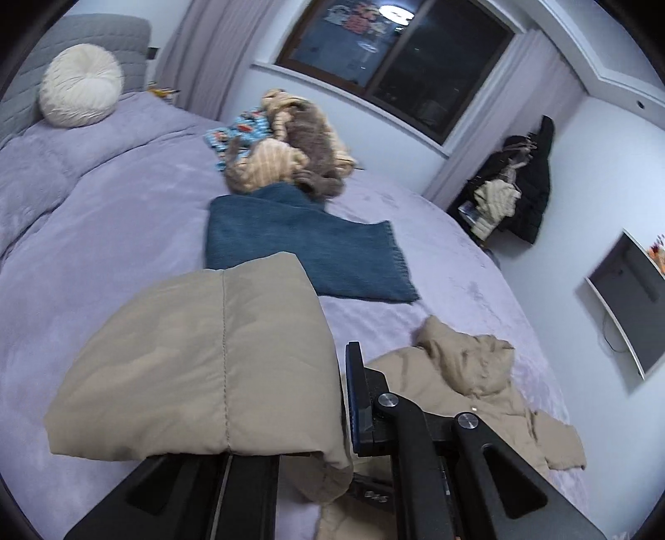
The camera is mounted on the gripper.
**Tell me the distance from the viewpoint to pixel <433, 223>.
(A) 42.9 inches
(B) 20.3 inches
(C) 9.6 inches**
(A)

**Okay, pixel <241, 246> versus pixel <518, 316>: which one's closer to the camera?
(A) pixel <241, 246>
(B) pixel <518, 316>**
(A)

**Depth to pixel <468, 382>, please.
(A) 7.8 inches
(B) 15.1 inches**
(B)

**How do pixel <456, 137> and pixel <455, 288> compare, which is closer to the camera?
(A) pixel <455, 288>
(B) pixel <456, 137>**
(A)

